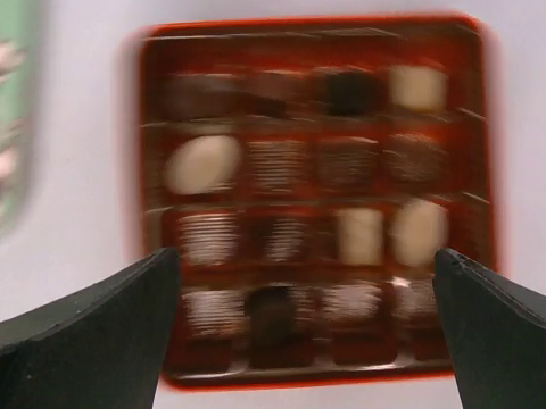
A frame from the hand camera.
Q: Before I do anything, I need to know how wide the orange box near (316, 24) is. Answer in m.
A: 0.18 m wide.
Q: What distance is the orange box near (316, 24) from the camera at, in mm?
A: The camera is 221 mm from the orange box near (316, 24).
